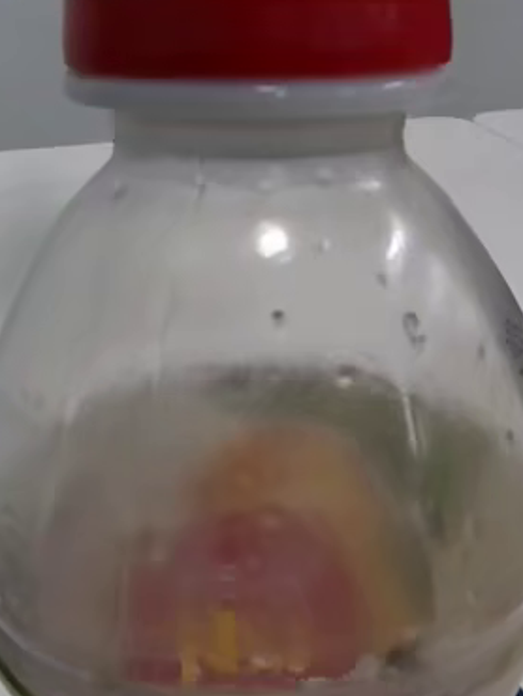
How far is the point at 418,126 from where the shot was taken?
853mm

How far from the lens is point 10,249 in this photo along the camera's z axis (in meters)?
0.557

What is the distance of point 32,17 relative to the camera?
1155 mm

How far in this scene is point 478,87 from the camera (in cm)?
132.1

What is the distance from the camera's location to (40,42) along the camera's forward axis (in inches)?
45.99

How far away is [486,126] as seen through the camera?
849 millimetres

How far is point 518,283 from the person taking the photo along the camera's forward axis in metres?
0.491
